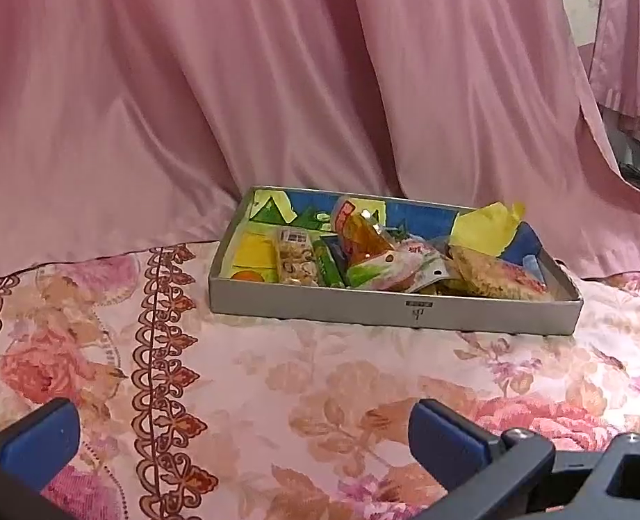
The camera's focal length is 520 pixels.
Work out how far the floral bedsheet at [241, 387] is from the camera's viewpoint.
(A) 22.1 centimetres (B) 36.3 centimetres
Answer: B
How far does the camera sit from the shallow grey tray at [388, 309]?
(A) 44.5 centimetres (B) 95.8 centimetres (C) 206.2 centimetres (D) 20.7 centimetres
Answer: A
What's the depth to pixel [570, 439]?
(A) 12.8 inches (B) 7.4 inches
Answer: A
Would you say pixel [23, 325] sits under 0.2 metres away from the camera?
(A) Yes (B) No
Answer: B
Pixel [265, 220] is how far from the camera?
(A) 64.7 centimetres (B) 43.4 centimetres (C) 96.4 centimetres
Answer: A
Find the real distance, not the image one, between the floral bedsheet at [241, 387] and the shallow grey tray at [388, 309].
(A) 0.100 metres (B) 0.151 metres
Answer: B
